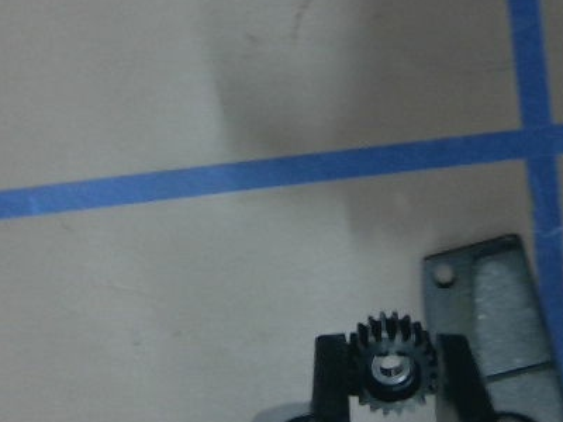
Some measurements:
Not the length, the width: how wide is the gear at [394, 356]? Use millimeters. roughly 18 mm
What's the camera depth reading for the gear at [394, 356]? Use millimeters. It's about 147 mm away.
